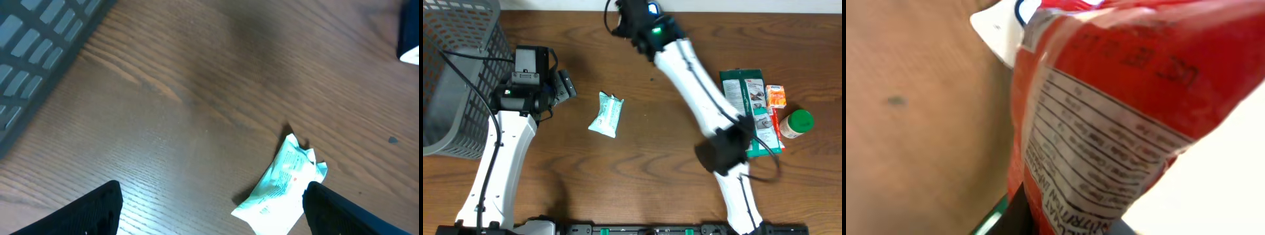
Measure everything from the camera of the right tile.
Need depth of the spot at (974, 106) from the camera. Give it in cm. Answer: The spot at (974, 106) sits about 27.9 cm away.
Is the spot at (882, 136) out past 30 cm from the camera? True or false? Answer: false
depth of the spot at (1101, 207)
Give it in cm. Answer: Looks like 5.8 cm.
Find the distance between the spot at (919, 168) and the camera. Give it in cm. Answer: 25.2 cm, roughly.
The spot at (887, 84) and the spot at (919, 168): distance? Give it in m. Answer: I'd say 0.104 m.
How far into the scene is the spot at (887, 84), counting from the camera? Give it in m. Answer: Roughly 0.207 m from the viewpoint.
